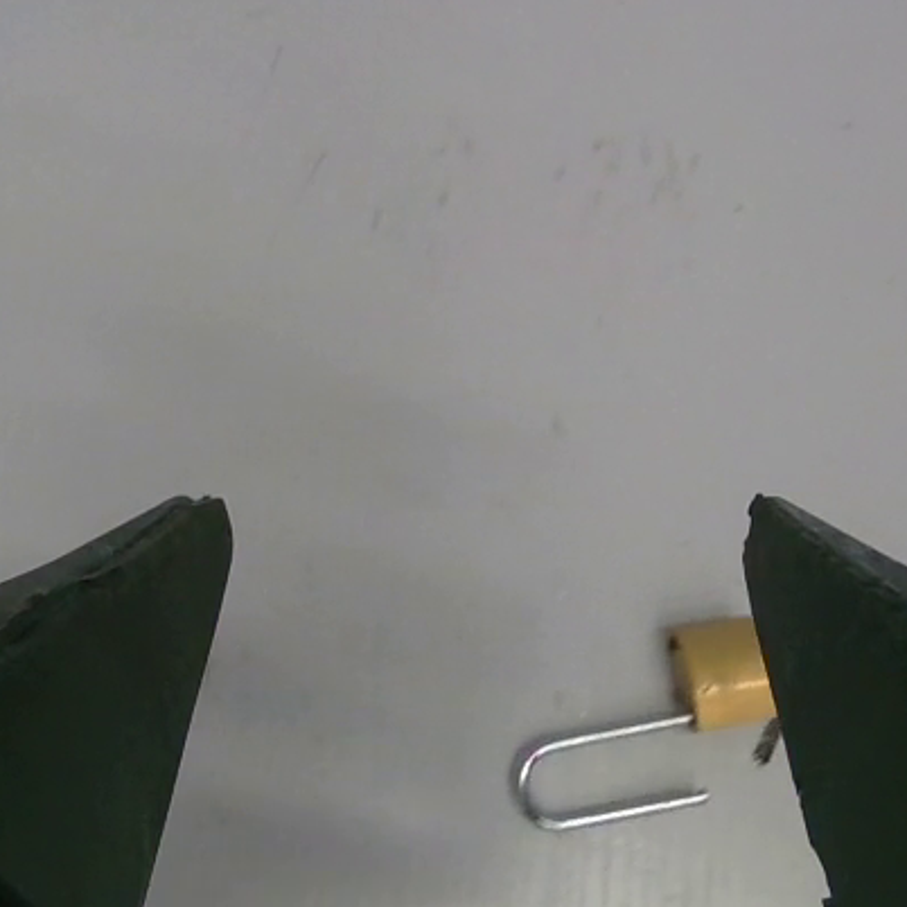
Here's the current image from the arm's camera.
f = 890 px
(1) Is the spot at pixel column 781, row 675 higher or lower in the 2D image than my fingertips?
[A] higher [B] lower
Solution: [B] lower
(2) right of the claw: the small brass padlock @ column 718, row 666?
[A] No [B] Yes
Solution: [B] Yes
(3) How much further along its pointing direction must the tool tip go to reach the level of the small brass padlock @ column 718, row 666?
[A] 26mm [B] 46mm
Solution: [A] 26mm
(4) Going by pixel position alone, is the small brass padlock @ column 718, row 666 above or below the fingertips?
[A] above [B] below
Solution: [B] below
